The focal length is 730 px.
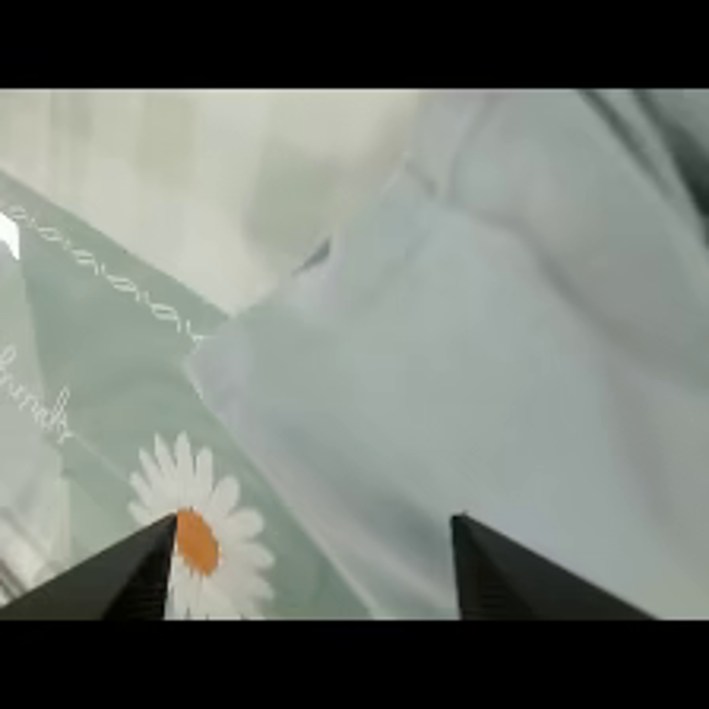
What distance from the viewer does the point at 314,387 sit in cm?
30.8

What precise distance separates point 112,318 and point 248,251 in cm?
12.3

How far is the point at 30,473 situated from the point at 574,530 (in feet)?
1.365

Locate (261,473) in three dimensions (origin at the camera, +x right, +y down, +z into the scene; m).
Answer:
(-0.022, 0.038, 0.347)

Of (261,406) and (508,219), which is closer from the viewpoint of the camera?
(508,219)

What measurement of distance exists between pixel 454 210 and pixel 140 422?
0.767 ft

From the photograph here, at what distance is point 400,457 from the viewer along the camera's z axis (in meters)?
0.285

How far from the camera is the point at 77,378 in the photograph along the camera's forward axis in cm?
44.9

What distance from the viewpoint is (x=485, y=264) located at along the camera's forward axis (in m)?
0.240

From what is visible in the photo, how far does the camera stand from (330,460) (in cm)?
31.2

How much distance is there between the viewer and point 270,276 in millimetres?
308

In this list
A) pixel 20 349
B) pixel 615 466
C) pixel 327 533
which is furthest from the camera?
pixel 20 349

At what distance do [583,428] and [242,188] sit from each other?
17.0 centimetres

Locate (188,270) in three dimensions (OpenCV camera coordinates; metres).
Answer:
(-0.057, -0.059, 0.346)

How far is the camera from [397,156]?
0.820 ft

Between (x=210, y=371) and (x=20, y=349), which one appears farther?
(x=20, y=349)

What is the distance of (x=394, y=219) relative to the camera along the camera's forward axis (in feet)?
0.847

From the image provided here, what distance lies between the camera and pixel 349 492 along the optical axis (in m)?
0.309

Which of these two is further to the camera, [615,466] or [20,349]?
[20,349]

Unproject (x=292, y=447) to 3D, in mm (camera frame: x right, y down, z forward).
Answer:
(-7, 24, 326)

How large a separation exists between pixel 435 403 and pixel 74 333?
10.07 inches

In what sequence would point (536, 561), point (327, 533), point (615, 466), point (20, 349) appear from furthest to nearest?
point (20, 349)
point (327, 533)
point (615, 466)
point (536, 561)

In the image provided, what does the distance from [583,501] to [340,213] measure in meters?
0.134
